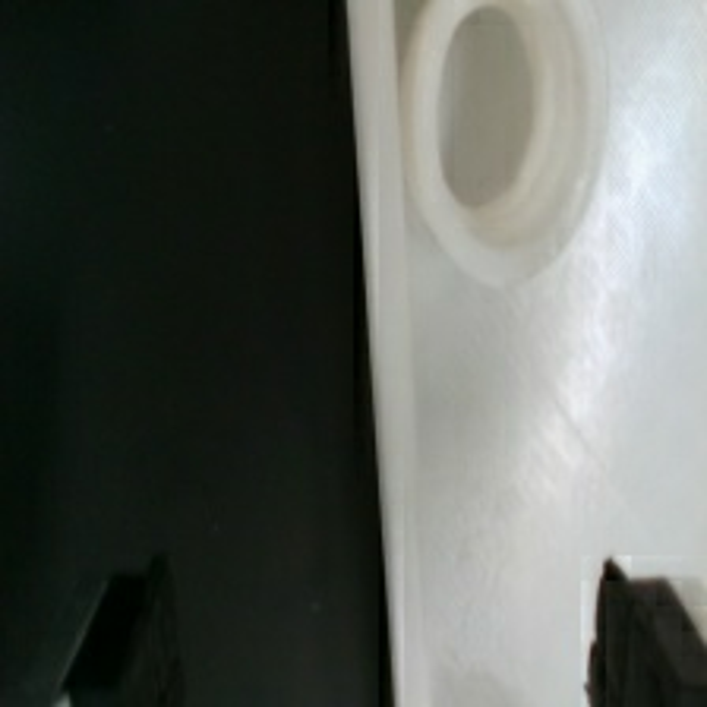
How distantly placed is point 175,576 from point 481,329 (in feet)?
0.28

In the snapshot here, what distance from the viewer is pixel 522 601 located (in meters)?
0.13

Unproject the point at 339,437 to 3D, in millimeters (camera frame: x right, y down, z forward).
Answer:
(-5, 12, 123)

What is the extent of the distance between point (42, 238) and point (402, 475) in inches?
3.53

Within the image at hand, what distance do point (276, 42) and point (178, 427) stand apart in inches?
2.21

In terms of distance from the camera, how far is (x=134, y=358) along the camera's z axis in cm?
11.9

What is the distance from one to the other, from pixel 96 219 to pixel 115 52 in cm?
2.1

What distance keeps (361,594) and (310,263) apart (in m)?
0.05

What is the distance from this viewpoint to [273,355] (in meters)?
0.12

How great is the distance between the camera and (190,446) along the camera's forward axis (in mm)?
122

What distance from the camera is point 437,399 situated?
0.12 m

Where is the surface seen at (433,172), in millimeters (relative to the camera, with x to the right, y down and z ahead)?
(17, -22, 112)

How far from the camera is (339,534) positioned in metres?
0.13

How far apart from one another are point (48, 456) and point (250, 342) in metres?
0.05

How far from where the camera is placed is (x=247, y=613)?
0.13 m

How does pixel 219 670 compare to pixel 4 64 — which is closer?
pixel 4 64

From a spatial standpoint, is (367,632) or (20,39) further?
(367,632)

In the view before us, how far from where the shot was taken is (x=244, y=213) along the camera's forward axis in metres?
0.12

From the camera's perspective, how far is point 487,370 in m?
0.12

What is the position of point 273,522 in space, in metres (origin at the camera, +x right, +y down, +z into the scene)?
(-0.022, 0.025, 0.126)
